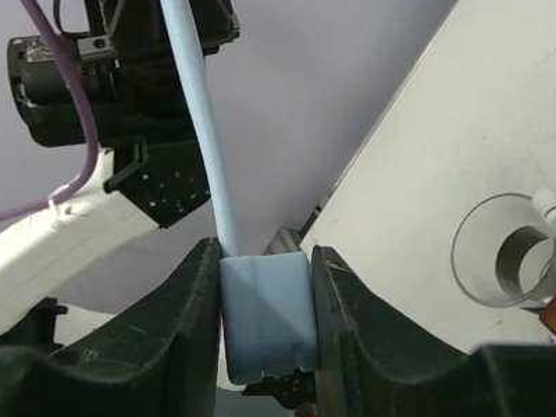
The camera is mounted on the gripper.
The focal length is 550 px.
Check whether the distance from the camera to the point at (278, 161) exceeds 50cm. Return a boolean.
true
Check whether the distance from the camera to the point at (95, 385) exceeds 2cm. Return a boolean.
true
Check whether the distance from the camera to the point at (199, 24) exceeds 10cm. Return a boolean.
true
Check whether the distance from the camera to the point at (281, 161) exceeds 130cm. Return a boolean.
false
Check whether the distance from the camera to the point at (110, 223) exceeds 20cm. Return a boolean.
true
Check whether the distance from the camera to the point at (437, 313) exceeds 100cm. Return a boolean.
false
